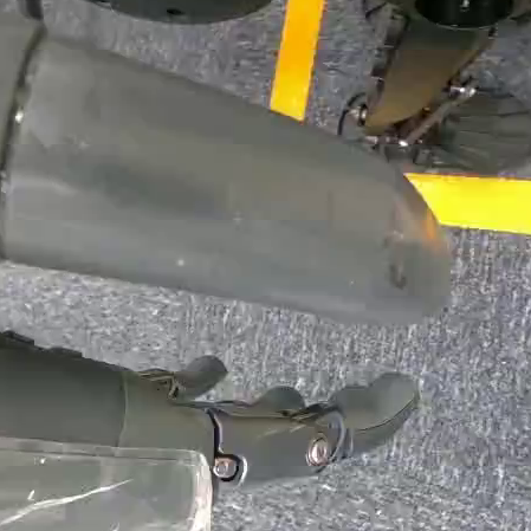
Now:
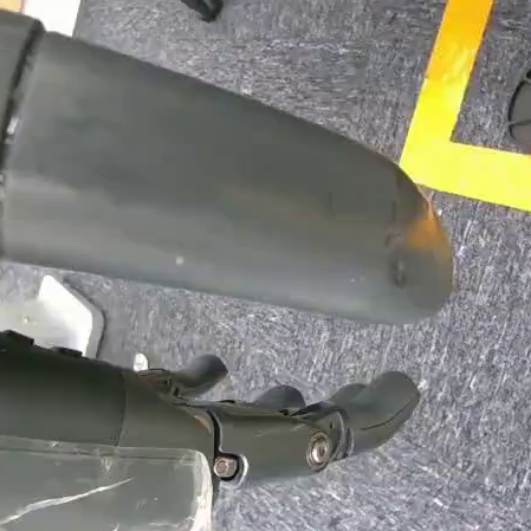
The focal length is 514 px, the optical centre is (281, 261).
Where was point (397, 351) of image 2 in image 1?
[274, 357]
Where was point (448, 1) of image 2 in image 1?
[280, 49]
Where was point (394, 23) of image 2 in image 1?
[238, 68]
